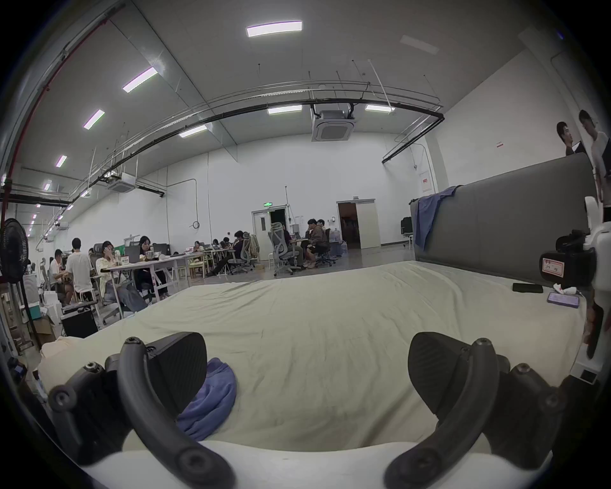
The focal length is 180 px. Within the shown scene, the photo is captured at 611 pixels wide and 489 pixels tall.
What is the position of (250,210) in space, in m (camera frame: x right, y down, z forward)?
(-2.298, -1.420, 7.269)

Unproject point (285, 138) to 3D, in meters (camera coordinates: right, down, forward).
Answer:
(-0.922, -4.725, 7.182)

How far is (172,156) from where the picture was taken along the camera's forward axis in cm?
636.3

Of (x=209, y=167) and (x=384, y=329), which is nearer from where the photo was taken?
(x=384, y=329)

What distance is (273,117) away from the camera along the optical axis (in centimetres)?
568.3

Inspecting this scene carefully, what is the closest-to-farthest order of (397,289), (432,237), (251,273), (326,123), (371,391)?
(371,391)
(397,289)
(432,237)
(326,123)
(251,273)

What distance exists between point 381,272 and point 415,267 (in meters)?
0.27

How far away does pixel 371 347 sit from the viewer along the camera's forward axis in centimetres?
41.2

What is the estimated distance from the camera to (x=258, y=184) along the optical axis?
7243mm

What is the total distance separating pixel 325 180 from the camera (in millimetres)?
7289

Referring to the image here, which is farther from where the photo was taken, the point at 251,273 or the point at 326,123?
the point at 251,273

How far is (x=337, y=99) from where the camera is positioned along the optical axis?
313.3cm

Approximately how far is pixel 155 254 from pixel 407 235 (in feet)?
24.40

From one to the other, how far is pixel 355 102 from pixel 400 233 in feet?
19.34

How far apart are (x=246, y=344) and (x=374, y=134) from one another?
30.634 ft

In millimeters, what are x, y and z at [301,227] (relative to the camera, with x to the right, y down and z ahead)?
(-168, -696, 7339)

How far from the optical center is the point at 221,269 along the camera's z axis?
16.005 ft

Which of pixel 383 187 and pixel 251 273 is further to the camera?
pixel 383 187

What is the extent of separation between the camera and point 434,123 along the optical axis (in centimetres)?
368.8

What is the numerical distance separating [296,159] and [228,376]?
7963 millimetres

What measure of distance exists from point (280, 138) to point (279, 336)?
8.41m

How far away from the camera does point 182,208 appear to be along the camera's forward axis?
23.480 feet

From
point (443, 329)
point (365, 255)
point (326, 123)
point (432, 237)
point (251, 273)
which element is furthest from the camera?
point (365, 255)
